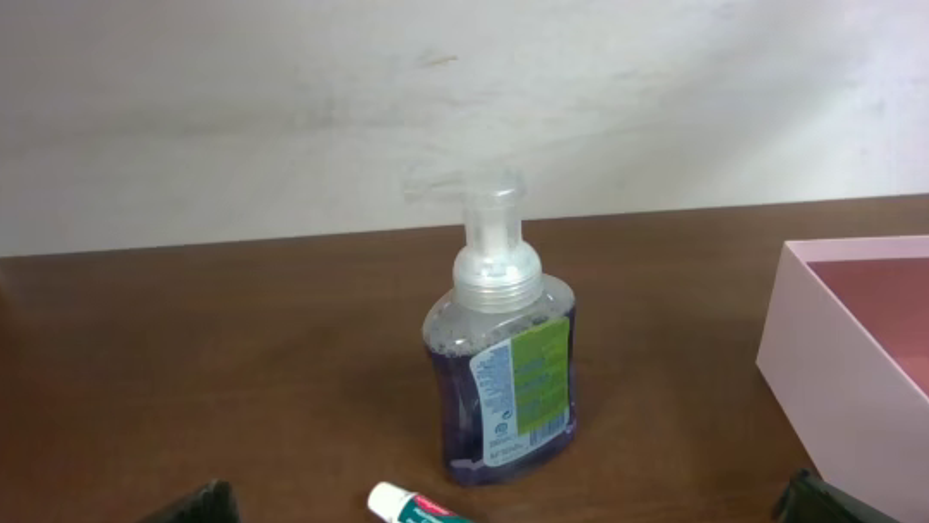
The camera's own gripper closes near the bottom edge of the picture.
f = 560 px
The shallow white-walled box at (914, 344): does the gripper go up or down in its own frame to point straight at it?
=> To aim directly at the shallow white-walled box at (914, 344), the end effector must shift, in its own frame, down.
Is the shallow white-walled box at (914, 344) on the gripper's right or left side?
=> In this image, the shallow white-walled box sits on the gripper's right.
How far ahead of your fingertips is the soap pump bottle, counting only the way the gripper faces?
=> The axial distance from the jaws to the soap pump bottle is 6.2 in.
